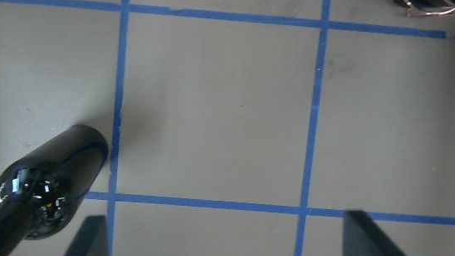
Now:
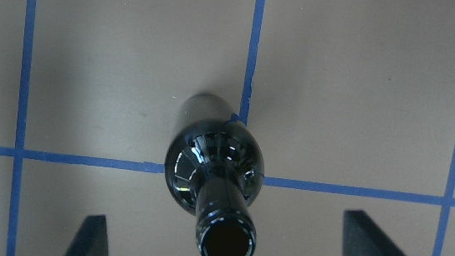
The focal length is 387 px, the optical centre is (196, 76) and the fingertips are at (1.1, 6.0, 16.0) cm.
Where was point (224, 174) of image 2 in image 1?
[28, 202]
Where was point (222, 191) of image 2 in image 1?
[2, 220]
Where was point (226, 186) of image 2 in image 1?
[13, 215]
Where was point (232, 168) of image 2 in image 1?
[36, 199]
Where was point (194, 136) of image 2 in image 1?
[20, 168]
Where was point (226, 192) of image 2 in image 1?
[4, 221]
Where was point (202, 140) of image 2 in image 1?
[25, 172]
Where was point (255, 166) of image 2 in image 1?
[67, 194]
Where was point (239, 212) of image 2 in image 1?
out of view
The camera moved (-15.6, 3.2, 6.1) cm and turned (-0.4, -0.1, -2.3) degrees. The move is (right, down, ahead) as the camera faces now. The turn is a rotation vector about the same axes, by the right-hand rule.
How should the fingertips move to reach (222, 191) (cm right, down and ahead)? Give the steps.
In image 1: (2, 220)
Lens distortion: small
Corrected for the turn = (2, 220) rotated by (0.4, 0.1, 2.3) degrees = (-2, 209)
Disparity in x = -2 - 222 = -224 px
Pixels from centre = -2 - 196 = -198 px
Depth = (focal length * move right - pixels from centre * move ahead) / disparity = (387 * (-15.6) - (-198) * 6.1) / (-224) = (-6037.2 - (-1207.8)) / (-224) = -4829.4 / (-224) = 21.6 cm
Right of the camera = (x - centre x) * depth / focal length = (222 - 196) * 21.6 / 387 = 1.5 cm
Down from the camera = (y - centre y) * depth / focal length = (191 - 76) * 21.6 / 387 = 6.4 cm
Offset = (right, down, depth) - fingertips = (1.5, 6.4, 21.6) - (1.1, 6.0, 16.0) = (0.4, 0.4, 5.6) cm
Would the fingertips close on that exact spot? no
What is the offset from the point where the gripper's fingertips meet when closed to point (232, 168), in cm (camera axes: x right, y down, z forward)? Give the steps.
In image 1: (36, 199)
Lens distortion: small
Corrected for the turn = (36, 199) rotated by (0.4, 0.1, 2.3) degrees = (32, 189)
Disparity in x = 32 - 232 = -200 px
Pixels from centre = 32 - 196 = -164 px
Depth = (focal length * move right - pixels from centre * move ahead) / disparity = (387 * (-15.6) - (-164) * 6.1) / (-200) = (-6037.2 - (-1000.4)) / (-200) = -5036.8 / (-200) = 25.2 cm
Right of the camera = (x - centre x) * depth / focal length = (232 - 196) * 25.2 / 387 = 2.3 cm
Down from the camera = (y - centre y) * depth / focal length = (168 - 76) * 25.2 / 387 = 6.0 cm
Offset = (right, down, depth) - fingertips = (2.3, 6.0, 25.2) - (1.1, 6.0, 16.0) = (1.2, 0.0, 9.2) cm
Would the fingertips close on that exact spot? no
